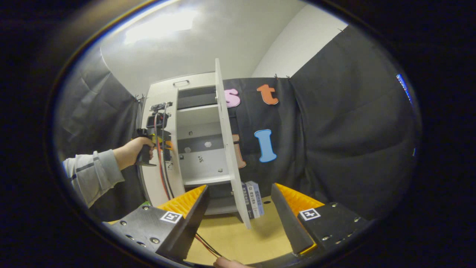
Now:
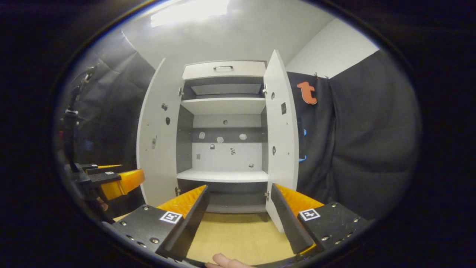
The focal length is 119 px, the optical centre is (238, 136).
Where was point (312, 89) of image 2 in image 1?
[272, 90]
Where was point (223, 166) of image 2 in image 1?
[194, 174]
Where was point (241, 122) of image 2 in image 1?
[205, 131]
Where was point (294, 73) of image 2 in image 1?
[254, 78]
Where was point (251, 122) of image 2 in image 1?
[214, 130]
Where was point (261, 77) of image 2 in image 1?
[213, 86]
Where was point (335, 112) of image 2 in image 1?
[300, 108]
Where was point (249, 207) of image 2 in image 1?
[223, 209]
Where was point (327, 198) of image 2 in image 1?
[314, 192]
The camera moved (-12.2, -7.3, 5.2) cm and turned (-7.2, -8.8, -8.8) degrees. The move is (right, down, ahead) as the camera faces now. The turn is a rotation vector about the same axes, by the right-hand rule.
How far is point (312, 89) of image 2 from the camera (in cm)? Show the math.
Match in image 1: (272, 90)
Lens distortion: too large to triangulate
Estimated depth ≈ 92.9 cm
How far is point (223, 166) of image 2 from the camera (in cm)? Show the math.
Match in image 1: (194, 174)
Lens distortion: too large to triangulate
Estimated depth ≈ 81.2 cm
